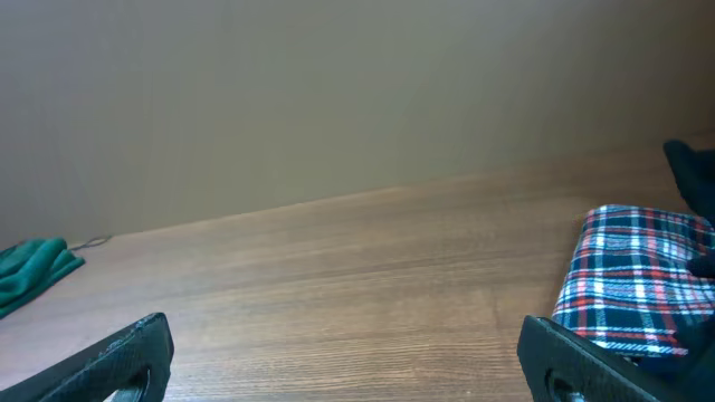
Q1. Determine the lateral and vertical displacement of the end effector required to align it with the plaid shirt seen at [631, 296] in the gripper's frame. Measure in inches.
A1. Right: 8.3 inches, then down: 4.3 inches.

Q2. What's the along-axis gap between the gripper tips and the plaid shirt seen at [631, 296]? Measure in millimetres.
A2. Around 147 millimetres.

